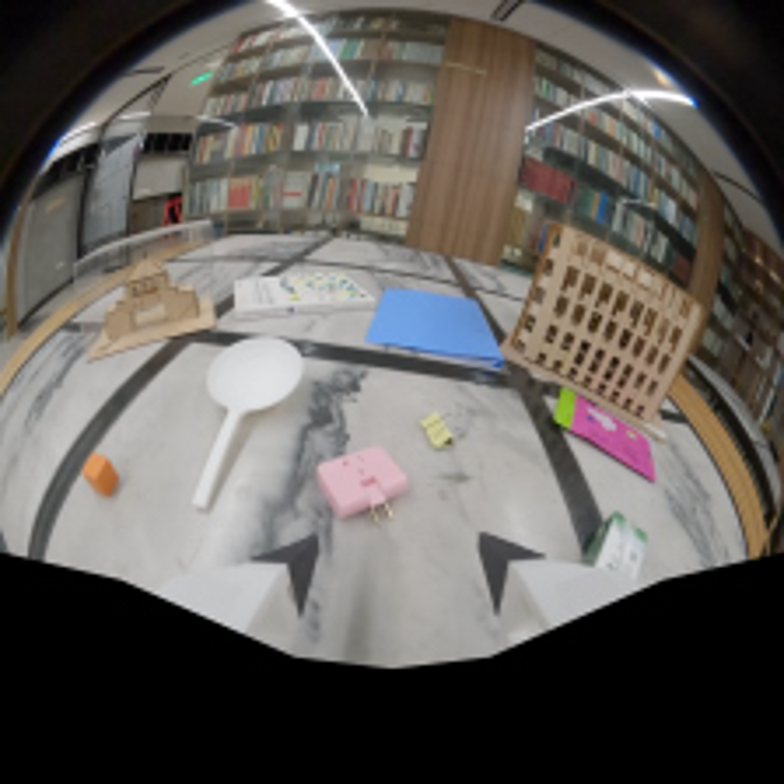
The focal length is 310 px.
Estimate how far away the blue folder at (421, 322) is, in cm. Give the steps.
Real size ≈ 23.5 cm
Endpoints: (377, 314), (494, 336)
Size in pixels = √((494 − 377)² + (336 − 314)²) = 119 px
Distance = focal length × real size ÷ size in pixels = 310 × 23.5 ÷ 119 = 61.2 cm
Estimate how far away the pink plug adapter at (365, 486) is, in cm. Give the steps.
Real size ≈ 5.7 cm
Endpoints: (355, 456), (376, 520)
Size in pixels = √((376 − 355)² + (520 − 456)²) = 67 px
Distance = focal length × real size ÷ size in pixels = 310 × 5.7 ÷ 67 = 26.4 cm
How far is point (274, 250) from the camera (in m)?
1.018
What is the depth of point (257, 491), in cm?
23.8
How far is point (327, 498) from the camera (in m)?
0.243
